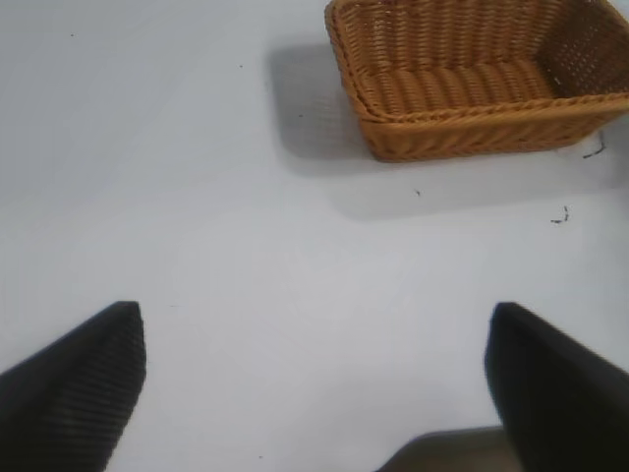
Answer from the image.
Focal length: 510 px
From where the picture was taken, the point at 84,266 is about 38cm away.
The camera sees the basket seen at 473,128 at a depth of 38cm.
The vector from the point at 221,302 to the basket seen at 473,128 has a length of 22cm.
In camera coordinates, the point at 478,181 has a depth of 43cm.
